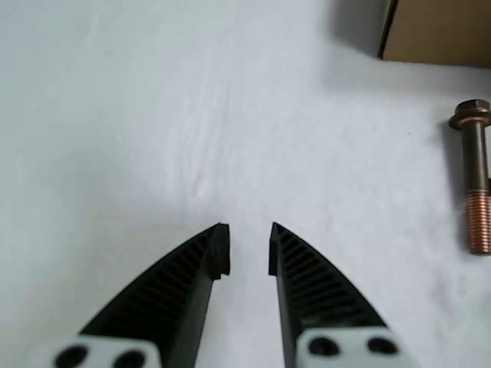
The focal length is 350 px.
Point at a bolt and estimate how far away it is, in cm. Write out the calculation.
Pixel: (477, 184)
Edge pixels: (469, 100), (469, 251)
Size in the image = 251 − 100 = 151 px
Real size ≈ 7.6 cm
Depth = focal length × real size / size in the image = 350 × 7.6 / 151 = 17.6 cm
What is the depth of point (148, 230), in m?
0.195
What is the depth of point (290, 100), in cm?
21.5
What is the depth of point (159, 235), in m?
0.192
